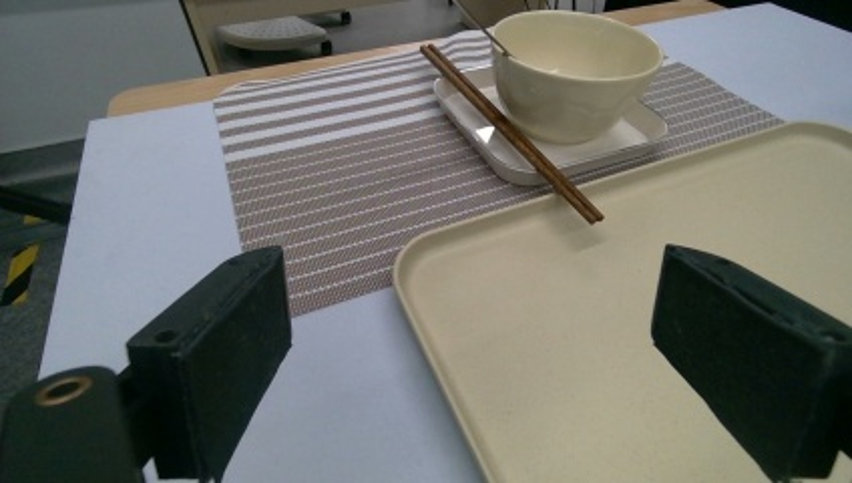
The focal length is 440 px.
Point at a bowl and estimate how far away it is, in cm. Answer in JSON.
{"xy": [595, 45], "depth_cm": 35.0}
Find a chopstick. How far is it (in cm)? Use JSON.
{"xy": [555, 176], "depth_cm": 27.3}
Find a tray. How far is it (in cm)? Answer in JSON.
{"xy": [525, 284], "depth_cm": 24.0}
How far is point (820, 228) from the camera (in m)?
0.276
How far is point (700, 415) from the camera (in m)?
0.192
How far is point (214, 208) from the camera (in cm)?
28.3
